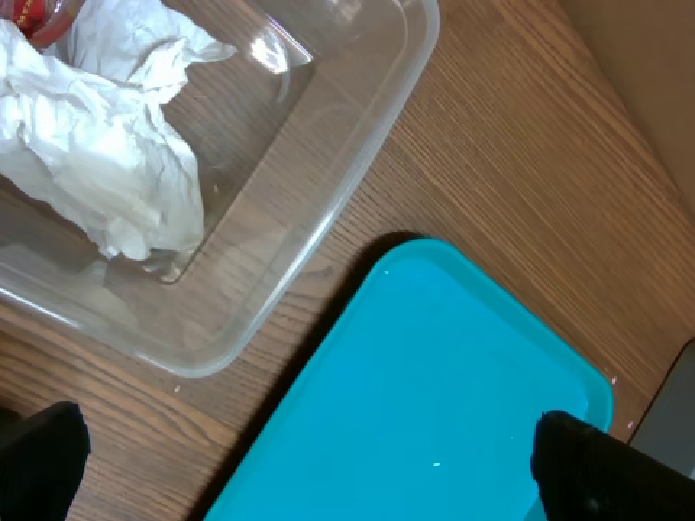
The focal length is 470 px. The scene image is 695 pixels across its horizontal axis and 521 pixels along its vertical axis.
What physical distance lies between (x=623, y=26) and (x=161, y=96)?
31.4 cm

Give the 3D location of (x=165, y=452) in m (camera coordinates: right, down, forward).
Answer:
(-0.111, 0.117, 0.277)

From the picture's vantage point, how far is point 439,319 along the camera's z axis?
34.8 cm

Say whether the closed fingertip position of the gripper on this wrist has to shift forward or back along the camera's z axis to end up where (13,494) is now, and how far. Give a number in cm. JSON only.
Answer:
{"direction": "back", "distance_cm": 2.5}

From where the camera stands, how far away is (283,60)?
267 mm

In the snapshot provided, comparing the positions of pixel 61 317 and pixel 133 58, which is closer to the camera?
pixel 61 317

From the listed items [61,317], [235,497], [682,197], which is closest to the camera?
[61,317]

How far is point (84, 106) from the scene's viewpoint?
179 mm

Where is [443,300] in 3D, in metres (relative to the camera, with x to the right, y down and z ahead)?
(0.069, 0.029, 0.347)

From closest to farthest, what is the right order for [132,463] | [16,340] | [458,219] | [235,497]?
[16,340] < [132,463] < [235,497] < [458,219]

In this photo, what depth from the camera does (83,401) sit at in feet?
0.821

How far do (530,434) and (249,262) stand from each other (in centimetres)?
29.6

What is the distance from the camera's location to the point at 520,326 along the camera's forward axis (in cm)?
38.0

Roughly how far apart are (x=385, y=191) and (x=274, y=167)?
7.8 cm

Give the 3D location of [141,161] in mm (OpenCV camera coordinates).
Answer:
(-97, -46, 213)

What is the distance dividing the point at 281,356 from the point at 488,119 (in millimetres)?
218

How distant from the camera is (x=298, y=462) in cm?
31.8

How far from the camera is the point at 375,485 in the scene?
351 millimetres

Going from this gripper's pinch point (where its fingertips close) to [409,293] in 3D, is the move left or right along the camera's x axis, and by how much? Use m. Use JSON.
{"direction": "right", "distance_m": 0.051}

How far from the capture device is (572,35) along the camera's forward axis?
36.1 cm

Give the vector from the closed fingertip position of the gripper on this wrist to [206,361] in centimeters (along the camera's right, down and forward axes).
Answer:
(-4.6, 0.5, 8.3)

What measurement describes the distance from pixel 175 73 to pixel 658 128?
381 mm

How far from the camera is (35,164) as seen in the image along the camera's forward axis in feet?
0.577

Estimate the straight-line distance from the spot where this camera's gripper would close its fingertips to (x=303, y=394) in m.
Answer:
0.222

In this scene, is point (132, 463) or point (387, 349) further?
point (387, 349)

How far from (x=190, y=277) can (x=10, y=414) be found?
11.8 cm

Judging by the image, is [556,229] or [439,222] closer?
[439,222]
